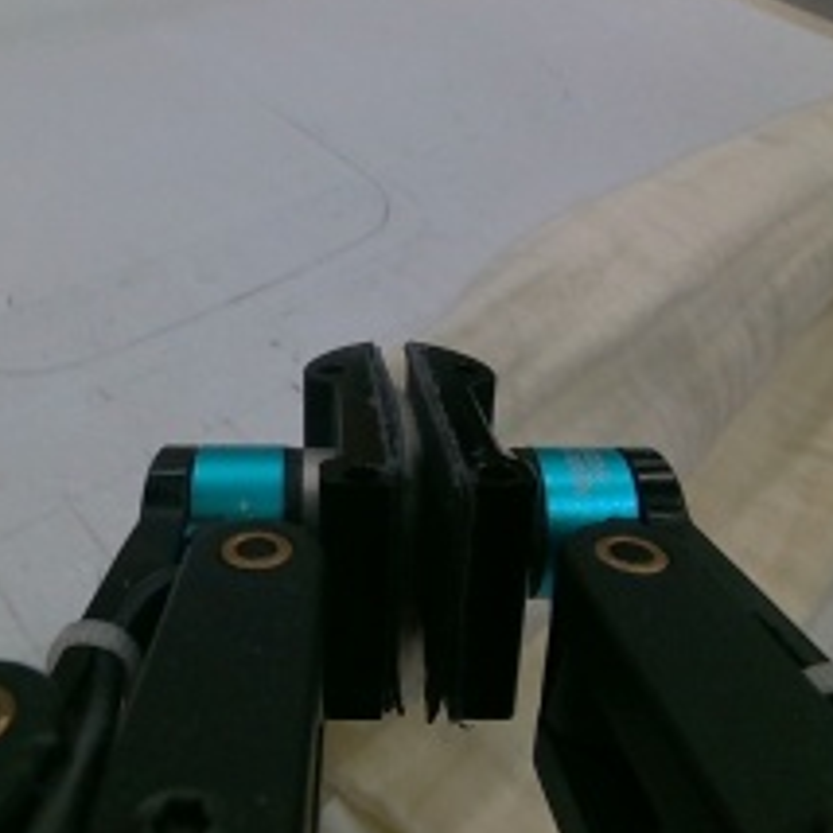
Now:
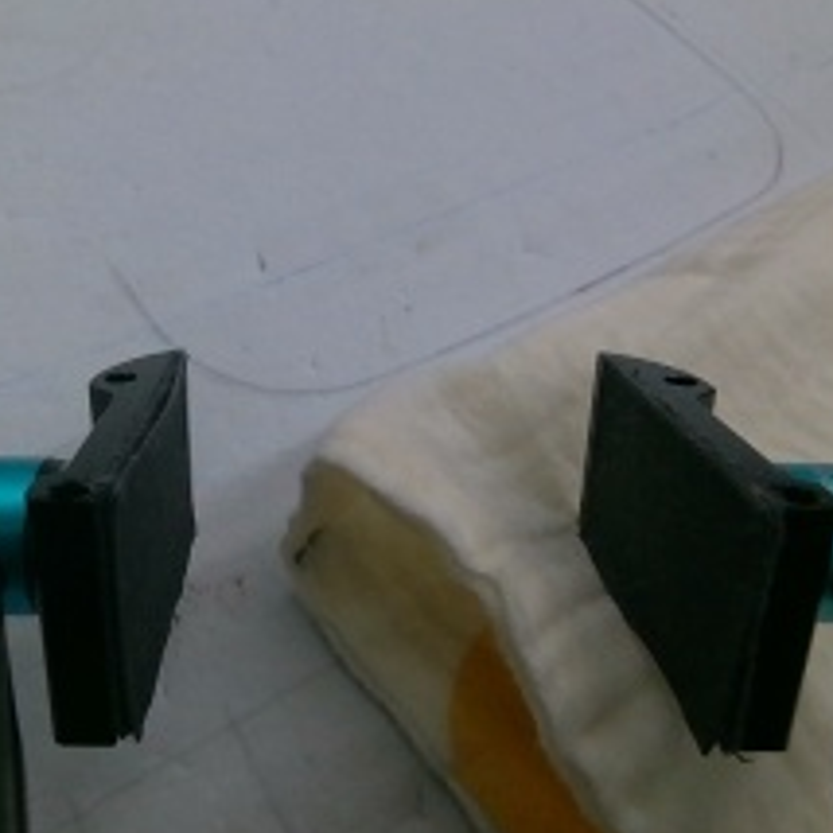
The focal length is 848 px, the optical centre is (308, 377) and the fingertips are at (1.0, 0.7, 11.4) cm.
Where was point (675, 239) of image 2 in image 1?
[305, 265]
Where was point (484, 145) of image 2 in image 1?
[174, 220]
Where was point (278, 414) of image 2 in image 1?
[17, 387]
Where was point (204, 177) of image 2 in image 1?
out of view
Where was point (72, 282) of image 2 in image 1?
out of view
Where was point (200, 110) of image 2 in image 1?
out of view
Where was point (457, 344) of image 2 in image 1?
[144, 338]
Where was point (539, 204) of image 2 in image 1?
[209, 252]
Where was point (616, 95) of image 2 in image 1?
[274, 183]
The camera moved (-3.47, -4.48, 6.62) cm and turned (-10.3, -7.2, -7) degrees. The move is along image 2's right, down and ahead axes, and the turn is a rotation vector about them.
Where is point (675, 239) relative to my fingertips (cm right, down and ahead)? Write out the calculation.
In image 1: (305, 265)
Lens distortion: small
With the camera's turn undone = (305, 265) rotated by (10.3, 7.2, 7) degrees = (438, 110)
Shift in x = 438 - 675 = -237 px
Pixels from centre = 438 - 308 = 130 px
Depth = (focal length * move right - pixels from centre * move ahead) / shift = (848 * (-3.47) - 130 * 6.62) / (-237) = (-2942.56 - 860.6) / (-237) = -3803.16 / (-237) = 16.0 cm
Right of the camera = (x - centre x) * depth / focal length = (675 - 308) * 16.0 / 848 = 6.9 cm
Down from the camera = (y - centre y) * depth / focal length = (239 - 377) * 16.0 / 848 = -2.6 cm
Offset = (right, down, depth) - fingertips = (6.9, -2.6, 16.0) - (1.0, 0.7, 11.4) = (5.9, -3.3, 4.6) cm
Would closing now pinch that exact spot? no
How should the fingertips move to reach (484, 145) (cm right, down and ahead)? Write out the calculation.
In image 1: (174, 220)
Lens distortion: small
With the camera's turn undone = (174, 220) rotated by (10.3, 7.2, 7) degrees = (308, 48)
Shift in x = 308 - 484 = -176 px
Pixels from centre = 308 - 308 = 0 px
Depth = (focal length * move right - pixels from centre * move ahead) / shift = (848 * (-3.47) - 0 * 6.62) / (-176) = (-2942.56 - 0) / (-176) = -2942.56 / (-176) = 16.7 cm
Right of the camera = (x - centre x) * depth / focal length = (484 - 308) * 16.7 / 848 = 3.5 cm
Down from the camera = (y - centre y) * depth / focal length = (145 - 377) * 16.7 / 848 = -4.6 cm
Offset = (right, down, depth) - fingertips = (3.5, -4.6, 16.7) - (1.0, 0.7, 11.4) = (2.5, -5.3, 5.3) cm
Would closing now pinch that exact spot? no
